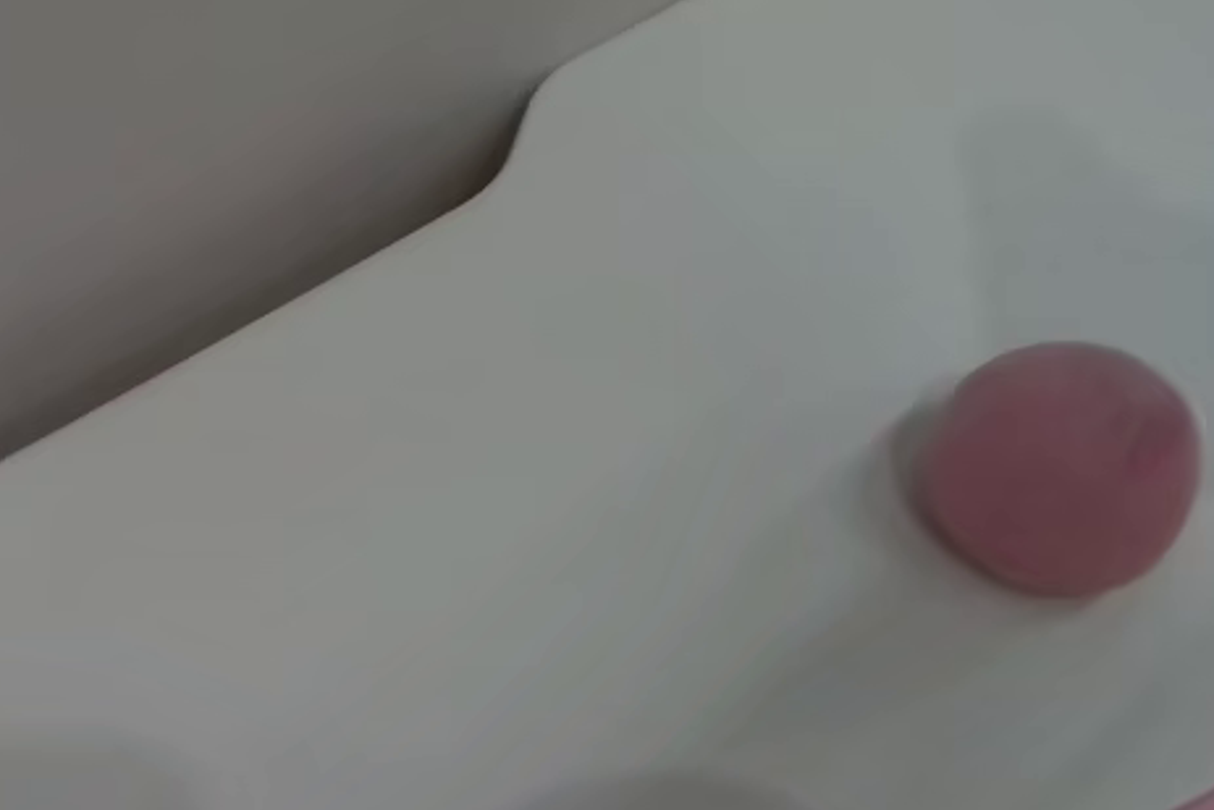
> How much distance separates the camera from the peach?
[A] 16.6 cm [B] 58.0 cm [C] 38.2 cm [D] 25.2 cm
[C] 38.2 cm
> Set the gripper width for the peach: how wide is it?
[A] 6.6 cm [B] 4.0 cm [C] 10.8 cm
[A] 6.6 cm
